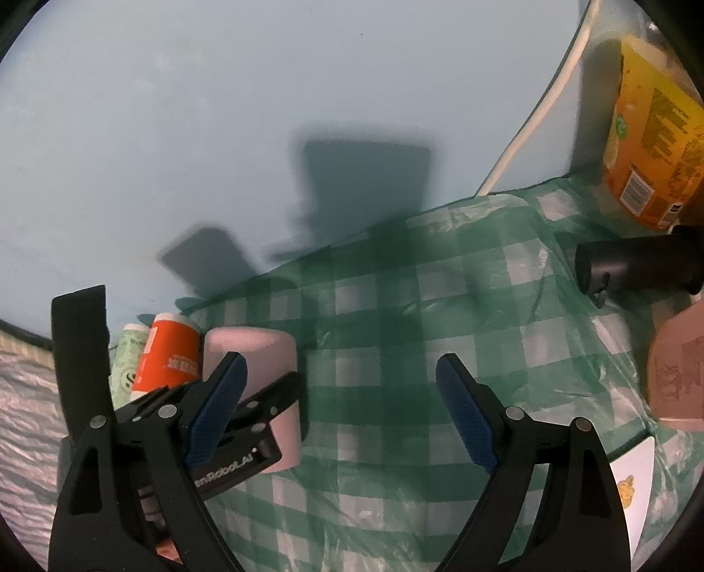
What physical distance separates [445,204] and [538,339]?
0.417 feet

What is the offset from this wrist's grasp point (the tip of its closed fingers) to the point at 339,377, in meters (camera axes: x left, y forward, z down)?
(0.003, 0.073, 0.034)

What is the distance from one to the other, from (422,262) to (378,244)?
0.041 metres

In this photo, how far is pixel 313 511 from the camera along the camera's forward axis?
16.5cm

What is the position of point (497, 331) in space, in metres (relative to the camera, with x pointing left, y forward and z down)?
(-0.106, 0.161, 0.031)

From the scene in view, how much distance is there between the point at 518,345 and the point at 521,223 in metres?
0.091

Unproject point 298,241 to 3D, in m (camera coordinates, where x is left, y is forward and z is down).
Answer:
(0.037, 0.233, -0.039)

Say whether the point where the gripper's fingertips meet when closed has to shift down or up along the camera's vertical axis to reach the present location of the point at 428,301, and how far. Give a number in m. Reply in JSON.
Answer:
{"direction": "up", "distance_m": 0.025}

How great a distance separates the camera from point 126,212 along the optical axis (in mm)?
158

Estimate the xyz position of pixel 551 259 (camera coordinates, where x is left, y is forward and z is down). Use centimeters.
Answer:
(-15.2, 15.2, -1.9)

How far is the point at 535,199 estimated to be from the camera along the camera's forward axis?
0.168m

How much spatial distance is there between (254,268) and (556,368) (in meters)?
0.272

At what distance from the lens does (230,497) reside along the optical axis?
0.199 m

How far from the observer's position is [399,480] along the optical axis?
0.152 meters

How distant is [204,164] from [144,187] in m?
0.051

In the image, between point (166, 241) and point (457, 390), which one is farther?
point (166, 241)

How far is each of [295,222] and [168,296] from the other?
20.3cm

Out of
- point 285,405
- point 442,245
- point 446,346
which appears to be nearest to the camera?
point 285,405

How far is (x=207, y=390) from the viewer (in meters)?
0.081

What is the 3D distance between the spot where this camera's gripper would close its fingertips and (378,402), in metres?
0.075

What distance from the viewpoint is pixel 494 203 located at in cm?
18.3

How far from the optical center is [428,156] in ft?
0.525

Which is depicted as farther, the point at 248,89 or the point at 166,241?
the point at 166,241

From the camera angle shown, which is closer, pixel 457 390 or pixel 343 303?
pixel 457 390

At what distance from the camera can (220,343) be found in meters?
0.169

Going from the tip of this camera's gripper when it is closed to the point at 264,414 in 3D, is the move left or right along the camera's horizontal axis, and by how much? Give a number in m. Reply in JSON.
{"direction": "left", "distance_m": 0.042}

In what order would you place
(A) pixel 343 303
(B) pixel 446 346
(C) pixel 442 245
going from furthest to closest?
(A) pixel 343 303 > (C) pixel 442 245 > (B) pixel 446 346
